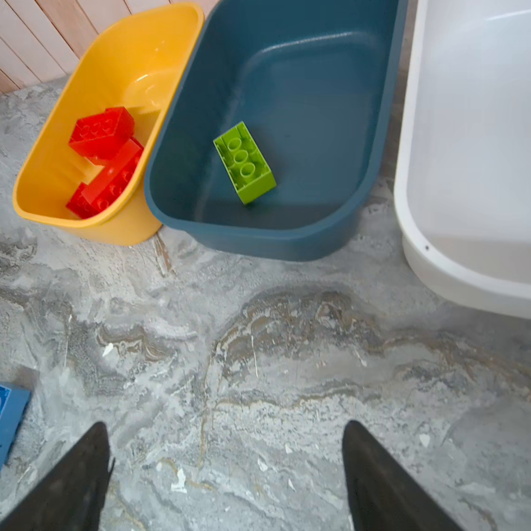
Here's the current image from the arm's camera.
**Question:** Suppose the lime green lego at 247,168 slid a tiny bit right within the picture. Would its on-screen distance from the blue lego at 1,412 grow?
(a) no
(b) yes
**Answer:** (b) yes

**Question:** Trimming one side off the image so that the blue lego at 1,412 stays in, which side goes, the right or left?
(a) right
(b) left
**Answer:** (a) right

